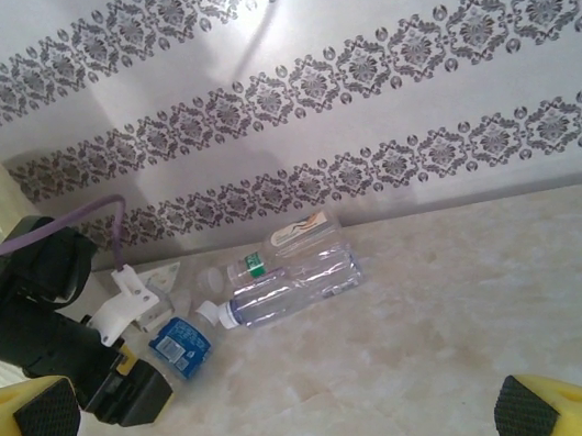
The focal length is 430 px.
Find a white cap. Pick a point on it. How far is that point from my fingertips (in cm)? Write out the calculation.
Where the fingertips would meet: at (288, 397), depth ~ 9.3 cm
White cap: at (211, 281), depth ~ 59.3 cm
Forward = object depth - fingertip depth = 59.3 - 9.3 = 50.0 cm
Right of the fingertips ~ -10.3 cm
Down from the fingertips ~ 3.0 cm
Distance = sqrt(forward**2 + right**2 + down**2) = sqrt(50.0**2 + (-10.3)**2 + 3.0**2) = 51.1 cm
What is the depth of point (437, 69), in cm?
46.4
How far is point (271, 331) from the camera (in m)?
0.528
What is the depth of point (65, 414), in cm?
9.0
